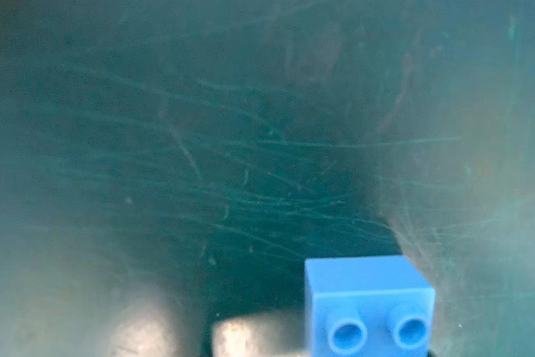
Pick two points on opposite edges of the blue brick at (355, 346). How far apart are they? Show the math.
Physical size ≈ 3.0 cm
Endpoints: (307, 346), (428, 346)
Size in the image = 428 − 307 = 121 px
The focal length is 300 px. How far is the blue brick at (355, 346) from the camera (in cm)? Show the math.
Depth = focal length × physical size ÷ size in the image = 300 × 3.0 ÷ 121 = 7.4 cm
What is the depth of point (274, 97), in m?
0.08
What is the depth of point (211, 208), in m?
0.08
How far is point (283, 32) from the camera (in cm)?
7.5
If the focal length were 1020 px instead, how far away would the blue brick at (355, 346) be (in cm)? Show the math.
Depth = focal length × physical size ÷ size in the image = 1020 × 3.0 ÷ 121 = 25.3 cm
